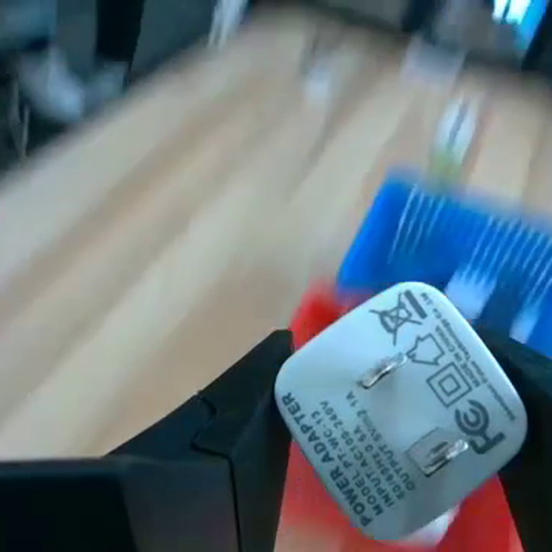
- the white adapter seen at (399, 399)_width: 3.3 centimetres
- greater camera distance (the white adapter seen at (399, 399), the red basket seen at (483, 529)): The red basket
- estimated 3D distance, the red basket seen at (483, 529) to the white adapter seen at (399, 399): 20.2 centimetres
